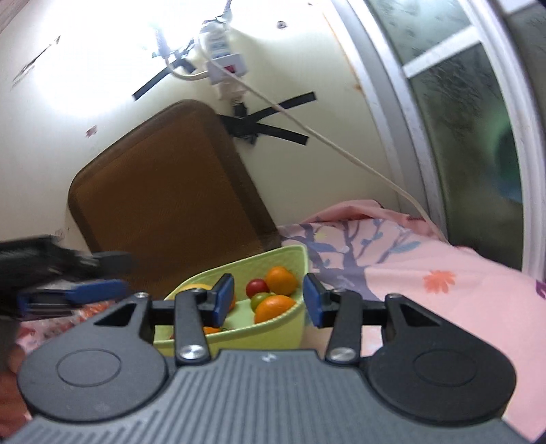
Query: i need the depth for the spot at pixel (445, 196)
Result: ~397 mm
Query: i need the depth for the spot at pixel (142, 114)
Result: ~438 mm
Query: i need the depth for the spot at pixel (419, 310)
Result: ~72 mm
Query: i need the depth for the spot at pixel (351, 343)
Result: ~60 mm
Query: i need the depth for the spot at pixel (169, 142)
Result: ~433 mm
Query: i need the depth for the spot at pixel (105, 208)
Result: ~449 mm
